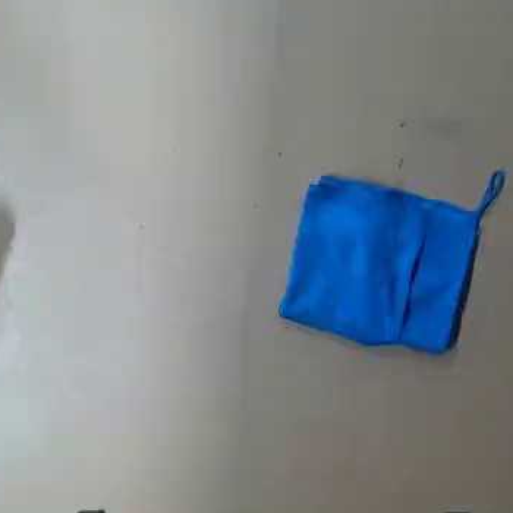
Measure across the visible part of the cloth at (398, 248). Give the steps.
Actual size ≈ 16.9 cm
Endpoints: (300, 226), (471, 266)
Size in the image = √((471 − 300)² + (266 − 226)²) = 176 px
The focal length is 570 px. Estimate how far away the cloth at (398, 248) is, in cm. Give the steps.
Distance from the camera = focal length × actual size ÷ size in the image = 570 × 16.9 ÷ 176 = 54.7 cm
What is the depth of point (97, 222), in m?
0.57
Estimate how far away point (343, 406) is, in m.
0.58
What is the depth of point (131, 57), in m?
0.54
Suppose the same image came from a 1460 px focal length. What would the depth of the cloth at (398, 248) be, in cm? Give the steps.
Distance from the camera = focal length × actual size ÷ size in the image = 1460 × 16.9 ÷ 176 = 140.2 cm
